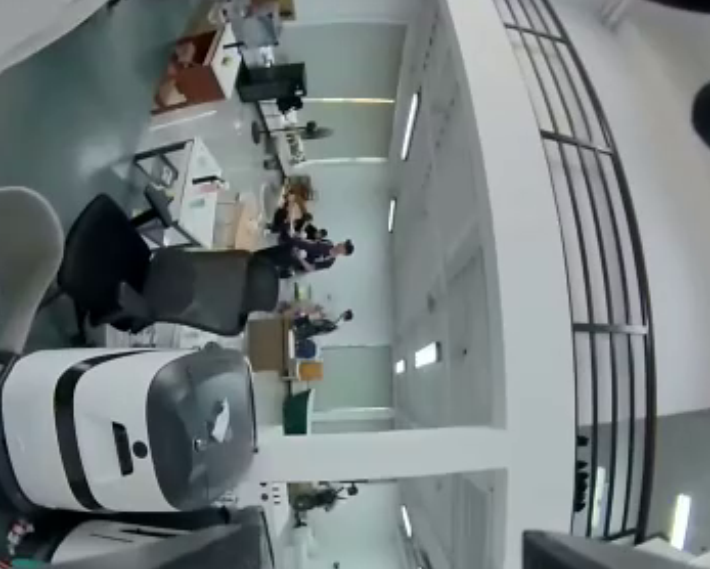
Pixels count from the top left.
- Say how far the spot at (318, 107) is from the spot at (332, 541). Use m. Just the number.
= 9.22
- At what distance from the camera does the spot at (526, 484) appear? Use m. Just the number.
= 1.30
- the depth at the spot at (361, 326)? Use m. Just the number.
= 6.61
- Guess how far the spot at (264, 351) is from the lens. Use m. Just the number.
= 5.05
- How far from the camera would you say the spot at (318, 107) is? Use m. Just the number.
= 6.20
